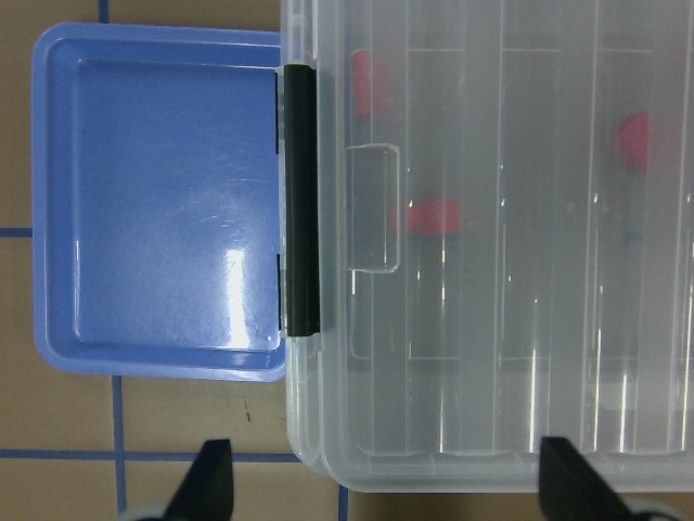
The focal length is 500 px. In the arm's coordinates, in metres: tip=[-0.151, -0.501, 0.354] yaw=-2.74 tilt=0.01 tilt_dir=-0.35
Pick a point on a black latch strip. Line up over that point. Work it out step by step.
Black latch strip: at (301, 301)
Spot straight below the gripper: (364, 285)
Gap right in the picture: about -0.046 m
Gap up in the picture: about 0.015 m, after correcting for the viewing angle (in raw pixels, the point is below the landing spot)
Picture right, in the arm's axes = (cos(yaw), sin(yaw)) = (cos(-2.74), sin(-2.74)) = (-0.920, -0.391)
Picture up, in the arm's axes = (-sin(yaw), cos(yaw)) = (0.391, -0.920)
Move = gap right * picture right + gap up * picture up = -0.046 * (-0.920, -0.391) + 0.015 * (0.391, -0.920) = (0.048, 0.004) m
New position = tip + move = (-0.151, -0.501) + (0.048, 0.004) = (-0.103, -0.497) m
Distance to move = sqrt(0.048^2 + 0.004^2) = 0.048 m
Lined up to begin with (within 0.02 m)? 0.048 >= 0.02, so no
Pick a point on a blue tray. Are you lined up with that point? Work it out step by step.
Blue tray: at (157, 214)
Spot straight below the gripper: (364, 285)
Gap right in the picture: about -0.207 m
Gap up in the picture: about 0.074 m
Picture right, in the arm's axes = (cos(yaw), sin(yaw)) = (cos(-2.74), sin(-2.74)) = (-0.920, -0.391)
Picture up, in the arm's axes = (-sin(yaw), cos(yaw)) = (0.391, -0.920)
Move = gap right * picture right + gap up * picture up = -0.207 * (-0.920, -0.391) + 0.074 * (0.391, -0.920) = (0.219, 0.013) m
New position = tip + move = (-0.151, -0.501) + (0.219, 0.013) = (0.068, -0.488) m
Distance to move = sqrt(0.219^2 + 0.013^2) = 0.219 m
Lined up (within 0.02 m)? 0.219 >= 0.02, so no
